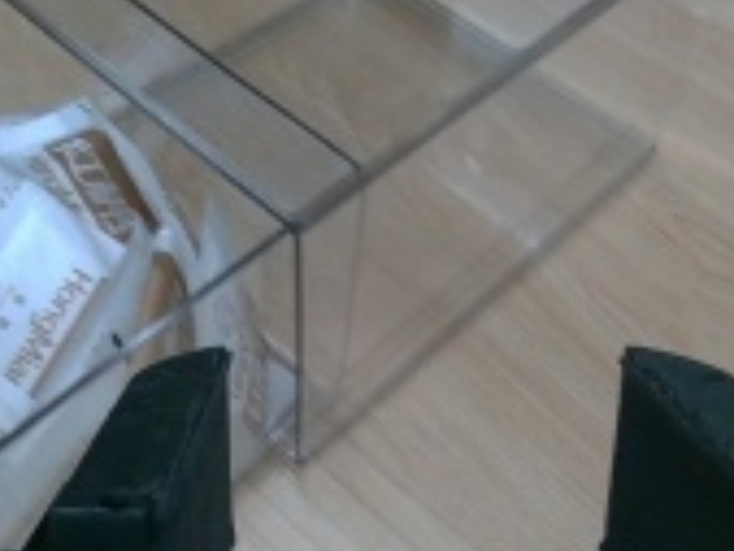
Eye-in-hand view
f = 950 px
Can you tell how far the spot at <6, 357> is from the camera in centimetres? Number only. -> 22.8
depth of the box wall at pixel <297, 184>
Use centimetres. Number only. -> 20.2
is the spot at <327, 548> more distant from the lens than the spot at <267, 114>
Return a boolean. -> True
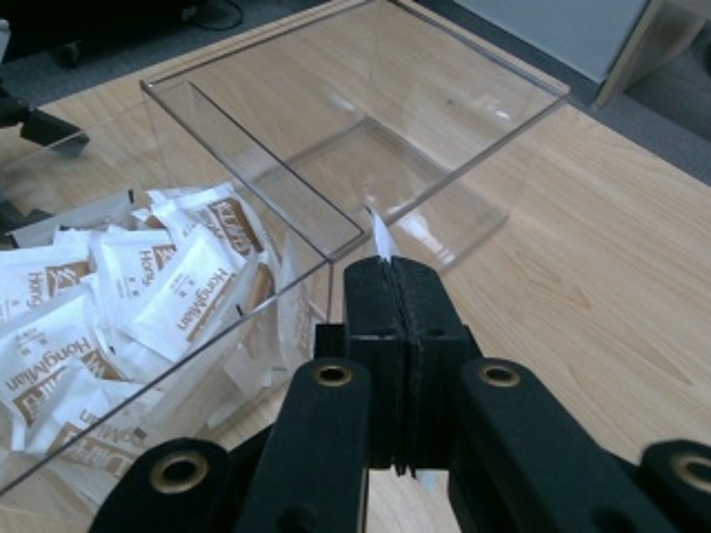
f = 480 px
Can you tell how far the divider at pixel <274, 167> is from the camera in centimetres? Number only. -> 23.1
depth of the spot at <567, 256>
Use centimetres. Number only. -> 35.2
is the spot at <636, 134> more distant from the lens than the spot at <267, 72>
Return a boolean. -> True
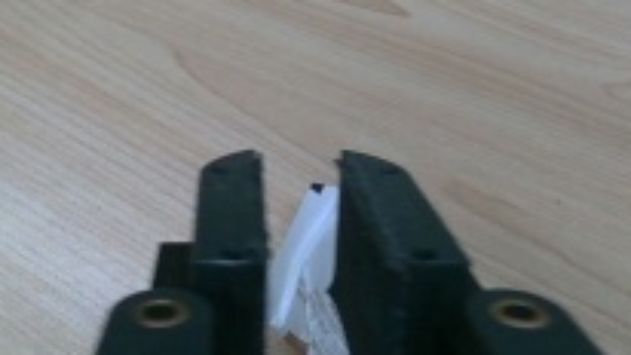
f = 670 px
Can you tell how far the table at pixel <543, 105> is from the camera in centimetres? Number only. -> 20.4
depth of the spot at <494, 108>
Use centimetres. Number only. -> 20.2
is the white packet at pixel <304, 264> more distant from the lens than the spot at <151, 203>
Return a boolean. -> False
